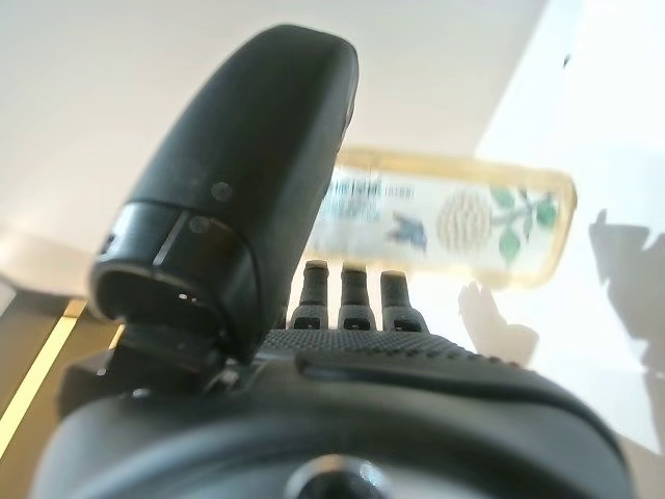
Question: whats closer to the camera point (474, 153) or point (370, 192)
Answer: Point (370, 192).

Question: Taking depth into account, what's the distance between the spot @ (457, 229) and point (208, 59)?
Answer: 0.22 m.

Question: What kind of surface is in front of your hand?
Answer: A plain, pale, sunlit surface

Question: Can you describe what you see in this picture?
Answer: A dark robotic hand reaches toward a translucent, yellowish-edged object decorated with a flower, green leaves and a small bird, on a bright surface with strong shadows.

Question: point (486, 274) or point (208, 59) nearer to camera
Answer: Point (486, 274).

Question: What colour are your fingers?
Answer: Black

